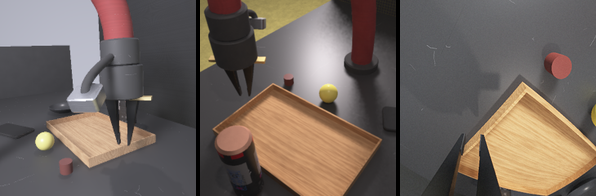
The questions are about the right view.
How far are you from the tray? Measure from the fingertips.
0.100 meters, roughly.
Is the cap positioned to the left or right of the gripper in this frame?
Pretty sure it's right.
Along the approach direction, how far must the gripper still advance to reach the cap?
Approx. 0.009 meters.
